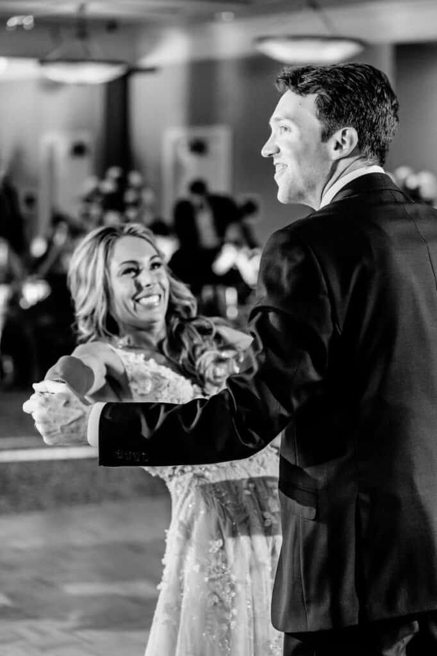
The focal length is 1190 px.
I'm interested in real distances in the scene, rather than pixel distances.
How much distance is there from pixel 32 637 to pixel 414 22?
8.15 metres

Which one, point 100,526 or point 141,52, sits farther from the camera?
point 141,52

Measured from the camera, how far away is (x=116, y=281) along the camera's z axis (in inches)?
108

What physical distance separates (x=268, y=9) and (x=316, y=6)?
3.46 feet

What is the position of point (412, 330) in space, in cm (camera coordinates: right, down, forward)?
(27, 0, 167)

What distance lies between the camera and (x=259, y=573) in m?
2.63

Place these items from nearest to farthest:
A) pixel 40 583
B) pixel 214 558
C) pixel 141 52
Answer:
pixel 214 558
pixel 40 583
pixel 141 52

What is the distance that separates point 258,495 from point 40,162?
466 inches

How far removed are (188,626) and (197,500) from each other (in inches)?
10.7

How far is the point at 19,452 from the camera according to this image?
589 cm

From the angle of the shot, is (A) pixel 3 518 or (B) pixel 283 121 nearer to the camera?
(B) pixel 283 121

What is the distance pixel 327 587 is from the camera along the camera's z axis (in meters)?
1.68

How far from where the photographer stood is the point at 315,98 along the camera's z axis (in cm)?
173

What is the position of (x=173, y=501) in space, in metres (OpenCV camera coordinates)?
(-0.10, 0.39, 2.71)

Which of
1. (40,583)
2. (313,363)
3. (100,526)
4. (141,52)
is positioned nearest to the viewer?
(313,363)

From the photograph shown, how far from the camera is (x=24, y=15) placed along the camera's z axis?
11.9 metres

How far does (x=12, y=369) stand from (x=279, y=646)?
695 centimetres

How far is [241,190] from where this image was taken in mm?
12609

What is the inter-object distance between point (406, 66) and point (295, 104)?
31.6ft

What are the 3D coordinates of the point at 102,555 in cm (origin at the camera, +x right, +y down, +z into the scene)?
(-48, 94, 490)

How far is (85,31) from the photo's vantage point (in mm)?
12547

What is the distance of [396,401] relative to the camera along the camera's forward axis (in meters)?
1.65
